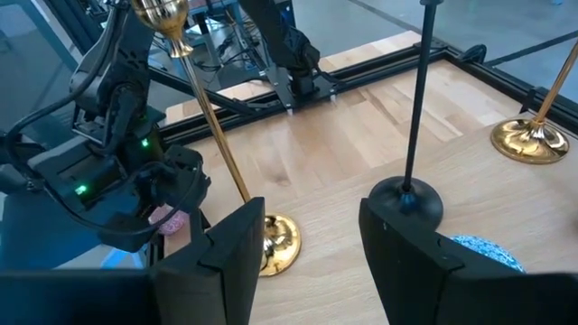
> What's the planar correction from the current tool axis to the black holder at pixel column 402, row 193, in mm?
right: 94 / down: 67
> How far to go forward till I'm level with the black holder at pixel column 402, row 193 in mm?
145
